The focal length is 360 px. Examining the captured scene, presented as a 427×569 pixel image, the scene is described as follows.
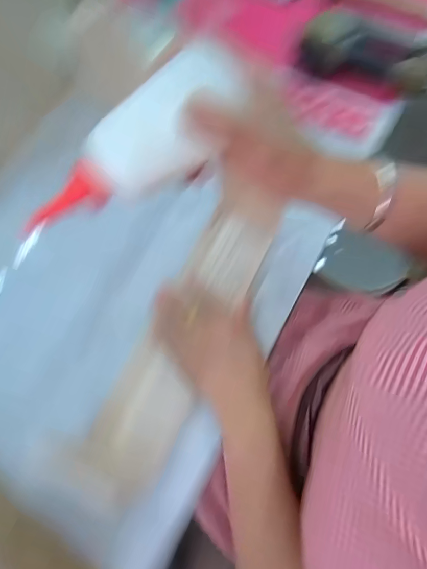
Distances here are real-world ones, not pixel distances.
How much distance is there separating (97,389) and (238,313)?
0.281 metres

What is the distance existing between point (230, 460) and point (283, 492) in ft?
0.174

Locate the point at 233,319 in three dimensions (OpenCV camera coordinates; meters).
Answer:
(0.022, 0.040, 0.405)

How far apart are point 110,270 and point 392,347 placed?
499mm

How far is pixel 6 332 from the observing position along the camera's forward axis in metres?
0.548

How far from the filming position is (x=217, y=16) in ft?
2.151

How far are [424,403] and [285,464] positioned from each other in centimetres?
17.3

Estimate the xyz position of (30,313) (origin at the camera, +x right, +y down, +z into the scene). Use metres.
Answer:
(-0.294, 0.046, 0.572)

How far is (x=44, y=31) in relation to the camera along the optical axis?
468 millimetres

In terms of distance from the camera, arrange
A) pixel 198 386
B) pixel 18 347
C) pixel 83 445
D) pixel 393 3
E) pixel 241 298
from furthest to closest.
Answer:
pixel 393 3 > pixel 18 347 > pixel 83 445 > pixel 241 298 > pixel 198 386

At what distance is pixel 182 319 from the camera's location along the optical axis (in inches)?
15.86

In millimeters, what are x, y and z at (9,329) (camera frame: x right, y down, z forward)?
(-315, 70, 551)

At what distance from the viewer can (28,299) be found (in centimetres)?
57.8

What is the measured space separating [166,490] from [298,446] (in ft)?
0.722

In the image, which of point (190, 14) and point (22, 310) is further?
point (190, 14)

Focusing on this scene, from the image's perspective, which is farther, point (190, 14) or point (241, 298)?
point (190, 14)

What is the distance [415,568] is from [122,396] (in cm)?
46.0

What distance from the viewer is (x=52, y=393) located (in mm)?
524

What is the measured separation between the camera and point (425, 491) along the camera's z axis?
0.167m

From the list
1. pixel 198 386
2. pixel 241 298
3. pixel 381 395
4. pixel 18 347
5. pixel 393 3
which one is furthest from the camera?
pixel 393 3

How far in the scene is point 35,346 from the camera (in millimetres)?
555

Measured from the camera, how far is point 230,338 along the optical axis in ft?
1.286

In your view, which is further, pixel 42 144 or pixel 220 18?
pixel 220 18
